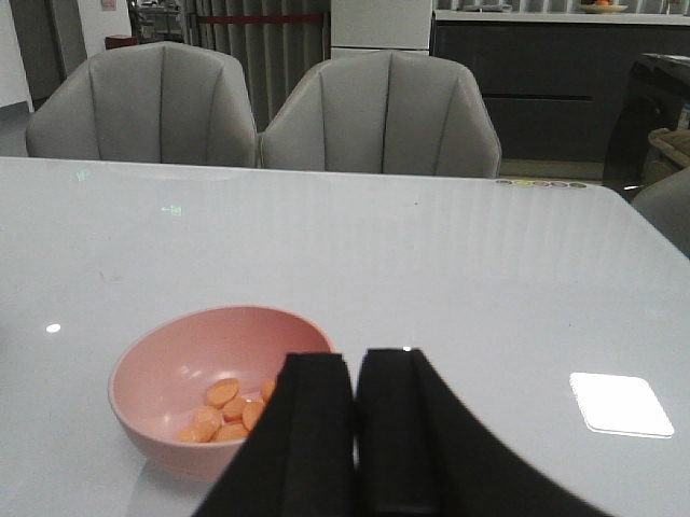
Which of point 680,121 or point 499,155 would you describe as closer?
point 499,155

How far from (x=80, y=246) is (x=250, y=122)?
55.4 centimetres

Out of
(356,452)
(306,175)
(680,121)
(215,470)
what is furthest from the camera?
(680,121)

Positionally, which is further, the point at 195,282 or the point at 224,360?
the point at 195,282

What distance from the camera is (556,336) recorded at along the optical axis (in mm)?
459

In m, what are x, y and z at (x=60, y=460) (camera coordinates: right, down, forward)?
(-0.174, 0.133, 0.331)

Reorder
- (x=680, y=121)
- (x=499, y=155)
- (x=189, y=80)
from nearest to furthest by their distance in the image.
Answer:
(x=499, y=155) < (x=189, y=80) < (x=680, y=121)

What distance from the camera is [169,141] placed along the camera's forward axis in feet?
3.933

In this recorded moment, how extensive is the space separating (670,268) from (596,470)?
0.340 metres

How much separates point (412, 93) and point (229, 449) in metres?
0.964

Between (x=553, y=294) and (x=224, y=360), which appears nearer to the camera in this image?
(x=224, y=360)

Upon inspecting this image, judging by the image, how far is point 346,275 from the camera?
1.822ft

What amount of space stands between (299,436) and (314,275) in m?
0.471

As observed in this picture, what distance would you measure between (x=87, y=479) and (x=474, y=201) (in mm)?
591

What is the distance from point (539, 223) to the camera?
27.21 inches

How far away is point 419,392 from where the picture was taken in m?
0.097

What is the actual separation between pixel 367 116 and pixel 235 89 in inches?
11.15

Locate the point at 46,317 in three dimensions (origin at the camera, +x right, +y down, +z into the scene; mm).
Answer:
(-262, 63, 476)

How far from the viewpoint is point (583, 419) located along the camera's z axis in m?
0.370

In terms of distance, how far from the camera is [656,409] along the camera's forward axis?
0.380m

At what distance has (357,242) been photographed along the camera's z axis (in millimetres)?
628

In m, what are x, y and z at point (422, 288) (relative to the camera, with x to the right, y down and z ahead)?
(0.080, 0.042, 0.532)

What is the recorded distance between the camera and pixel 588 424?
0.364 meters
